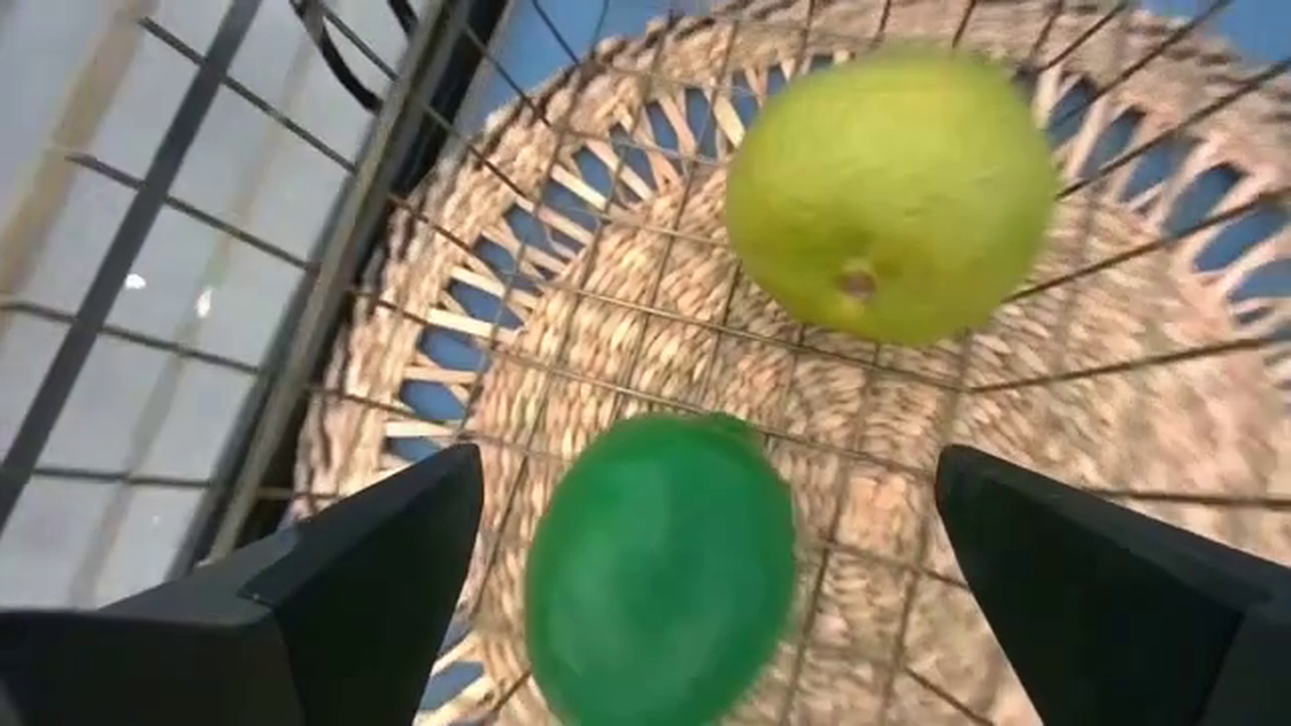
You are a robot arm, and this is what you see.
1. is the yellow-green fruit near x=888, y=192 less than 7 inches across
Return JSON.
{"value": true}
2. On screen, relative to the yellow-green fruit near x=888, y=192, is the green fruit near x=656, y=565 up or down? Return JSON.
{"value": "down"}
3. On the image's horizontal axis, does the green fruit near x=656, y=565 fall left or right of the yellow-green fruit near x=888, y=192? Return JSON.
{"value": "left"}
